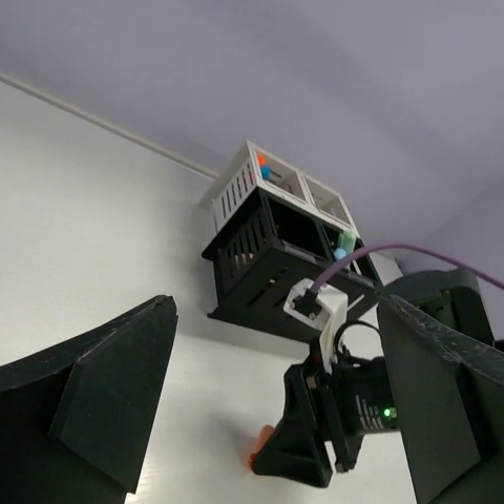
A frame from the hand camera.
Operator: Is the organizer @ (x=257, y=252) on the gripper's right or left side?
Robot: left
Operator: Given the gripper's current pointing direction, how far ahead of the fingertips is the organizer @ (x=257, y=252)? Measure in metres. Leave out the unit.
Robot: 0.201
